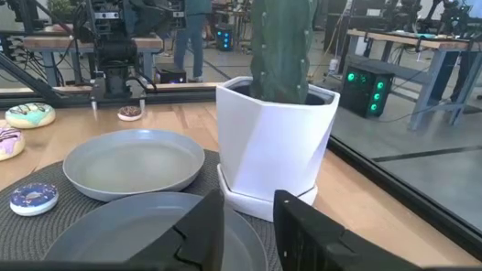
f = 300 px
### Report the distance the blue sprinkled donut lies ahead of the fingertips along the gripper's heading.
approx. 20.3 centimeters

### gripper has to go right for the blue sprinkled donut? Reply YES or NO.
NO

